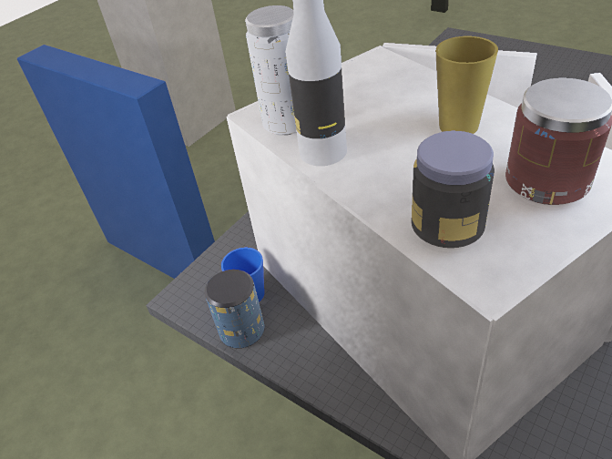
Q1. How far into the scene is the jar located at column 271, row 66, counting from the camera? A rough figure will do. Tell me briefly.
A1. Approximately 66 centimeters.

Q2. Of the can located at column 235, row 308 and point column 191, row 243, is the latter farther from the camera?
A2. Yes

Q3. Depth reading at point column 197, row 195? A rough figure will do. Tell me briefly.
A3. 190 centimeters.

Q4. what's the real distance the jar located at column 271, row 66 to the can located at column 235, row 308
A rough figure will do. Tell me briefly.
A4. It's about 34 centimeters.

Q5. Tell me if point column 559, row 341 is nearer to the camera than 28 centimeters.
A5. No

Q6. Say how far point column 197, row 195 is from point column 173, row 218. A rough figure will do. Tell me briefly.
A6. The distance is about 11 centimeters.

